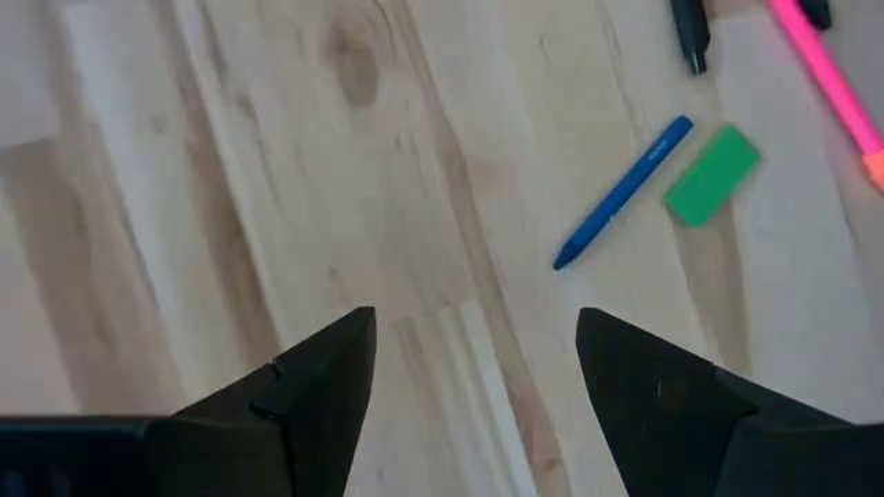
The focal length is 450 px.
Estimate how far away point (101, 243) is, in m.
0.187
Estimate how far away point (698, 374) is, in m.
0.072
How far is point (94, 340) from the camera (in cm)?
18.8
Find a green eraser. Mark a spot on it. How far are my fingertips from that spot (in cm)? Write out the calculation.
Where the fingertips would meet: pixel (486, 330), depth ≈ 11.0 cm
Green eraser: pixel (712, 176), depth ≈ 20.1 cm
Forward = object depth - fingertip depth = 20.1 - 11.0 = 9.1 cm
Right of the fingertips ≈ 11.0 cm
Down from the fingertips ≈ -5.4 cm
Straight-line distance = sqrt(forward^2 + right^2 + down^2) = sqrt(9.1^2 + 11.0^2 + (-5.4)^2) = 15.3 cm
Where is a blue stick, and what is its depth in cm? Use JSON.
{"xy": [622, 193], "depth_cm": 19.8}
